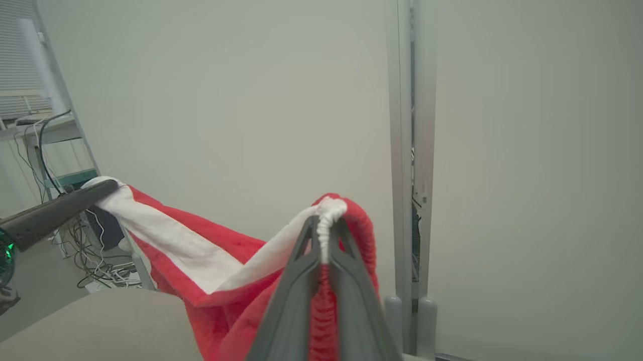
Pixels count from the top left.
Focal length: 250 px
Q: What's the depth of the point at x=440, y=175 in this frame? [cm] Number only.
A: 44.7
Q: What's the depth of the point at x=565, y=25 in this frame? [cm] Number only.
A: 30.5
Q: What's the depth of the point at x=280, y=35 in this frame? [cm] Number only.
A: 47.2
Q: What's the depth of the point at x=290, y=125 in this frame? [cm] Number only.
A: 53.4
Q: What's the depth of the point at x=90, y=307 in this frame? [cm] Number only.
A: 50.0
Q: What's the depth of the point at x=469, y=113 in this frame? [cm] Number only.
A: 39.4
